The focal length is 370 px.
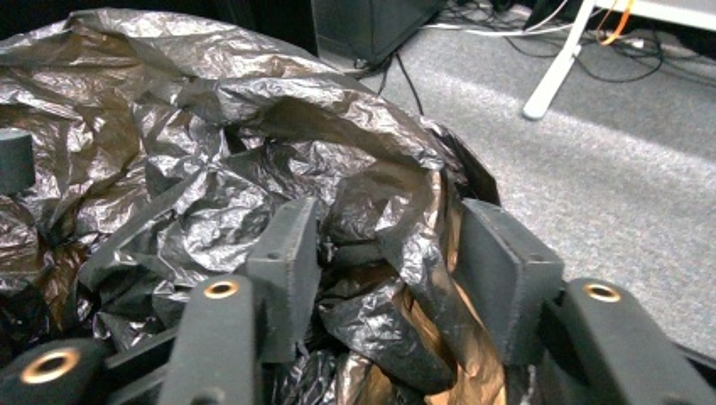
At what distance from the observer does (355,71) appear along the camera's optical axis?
156.0 centimetres

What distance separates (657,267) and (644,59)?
0.961m

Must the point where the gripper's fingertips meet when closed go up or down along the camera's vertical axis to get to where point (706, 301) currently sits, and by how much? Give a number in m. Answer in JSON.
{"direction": "down", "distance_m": 0.245}

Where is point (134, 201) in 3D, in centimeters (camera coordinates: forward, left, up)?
(14.4, 8.8, 0.0)

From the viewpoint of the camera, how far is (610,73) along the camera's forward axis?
1.451 meters

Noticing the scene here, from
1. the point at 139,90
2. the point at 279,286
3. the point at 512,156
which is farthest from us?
the point at 512,156

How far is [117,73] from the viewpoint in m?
0.129

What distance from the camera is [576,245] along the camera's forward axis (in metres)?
1.045

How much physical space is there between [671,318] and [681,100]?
2.893 ft

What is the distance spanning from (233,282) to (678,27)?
6.645 feet

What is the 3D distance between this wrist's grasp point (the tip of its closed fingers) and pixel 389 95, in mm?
1457

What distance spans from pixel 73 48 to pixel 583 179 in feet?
4.380

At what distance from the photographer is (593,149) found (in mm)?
1241

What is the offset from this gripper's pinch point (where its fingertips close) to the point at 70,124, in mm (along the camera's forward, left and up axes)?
(27, 118, 36)

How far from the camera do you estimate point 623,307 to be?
62 millimetres

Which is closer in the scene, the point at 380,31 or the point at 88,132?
the point at 88,132

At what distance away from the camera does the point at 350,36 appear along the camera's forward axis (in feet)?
4.850

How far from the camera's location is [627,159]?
1.204m

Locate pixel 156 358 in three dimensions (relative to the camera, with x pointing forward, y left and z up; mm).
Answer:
(63, 35, -27)

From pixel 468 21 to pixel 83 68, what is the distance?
191.4cm

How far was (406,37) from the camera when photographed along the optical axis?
161.3 centimetres

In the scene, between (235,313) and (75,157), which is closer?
(235,313)

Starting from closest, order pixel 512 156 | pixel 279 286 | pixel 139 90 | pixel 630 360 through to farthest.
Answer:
1. pixel 630 360
2. pixel 279 286
3. pixel 139 90
4. pixel 512 156

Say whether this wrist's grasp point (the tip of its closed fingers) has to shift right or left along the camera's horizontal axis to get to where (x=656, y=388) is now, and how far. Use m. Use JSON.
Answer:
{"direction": "right", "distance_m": 0.030}

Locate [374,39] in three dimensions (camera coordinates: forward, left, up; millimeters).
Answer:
(1429, -66, 635)

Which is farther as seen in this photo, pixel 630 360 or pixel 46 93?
pixel 46 93

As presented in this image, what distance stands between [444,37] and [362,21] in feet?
1.626
